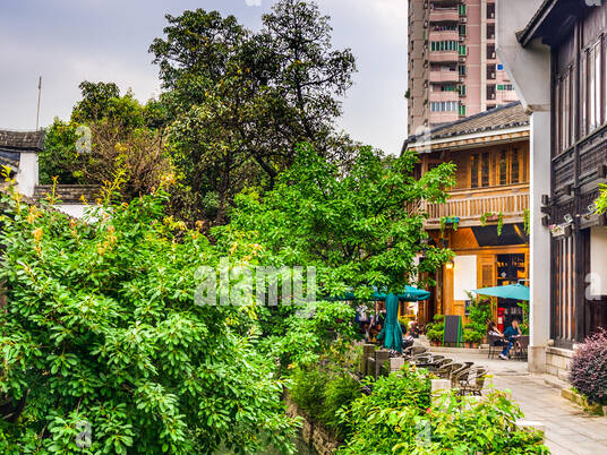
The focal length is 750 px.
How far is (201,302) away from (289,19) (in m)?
18.8

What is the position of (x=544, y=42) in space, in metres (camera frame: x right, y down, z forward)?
(5.66, -4.28, 19.10)

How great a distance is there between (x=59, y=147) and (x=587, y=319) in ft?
63.2

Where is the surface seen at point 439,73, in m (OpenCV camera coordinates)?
(10.04, -11.25, 59.31)

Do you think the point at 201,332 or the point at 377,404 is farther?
the point at 377,404

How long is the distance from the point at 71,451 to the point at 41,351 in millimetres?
1031

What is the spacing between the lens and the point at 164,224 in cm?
1053

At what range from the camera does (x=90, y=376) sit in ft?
23.4

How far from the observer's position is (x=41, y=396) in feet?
23.8

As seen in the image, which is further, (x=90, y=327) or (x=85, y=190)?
(x=85, y=190)

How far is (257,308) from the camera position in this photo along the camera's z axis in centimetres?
1035

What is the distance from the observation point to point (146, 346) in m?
7.07

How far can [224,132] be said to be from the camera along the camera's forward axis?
24.4 meters

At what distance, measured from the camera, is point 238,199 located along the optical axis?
18.7 meters

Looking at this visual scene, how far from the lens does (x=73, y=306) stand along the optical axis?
7054 mm

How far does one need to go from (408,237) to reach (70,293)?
427 inches

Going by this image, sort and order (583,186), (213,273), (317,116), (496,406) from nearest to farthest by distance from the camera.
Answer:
(496,406) → (213,273) → (583,186) → (317,116)

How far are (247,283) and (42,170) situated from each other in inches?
800

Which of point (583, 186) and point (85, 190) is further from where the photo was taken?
point (85, 190)

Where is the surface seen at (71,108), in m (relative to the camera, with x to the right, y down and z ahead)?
(-9.57, -4.81, 31.28)

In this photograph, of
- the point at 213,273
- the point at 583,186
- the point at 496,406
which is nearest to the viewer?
the point at 496,406

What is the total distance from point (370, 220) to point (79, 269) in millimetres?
9861

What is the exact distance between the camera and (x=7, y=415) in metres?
9.83
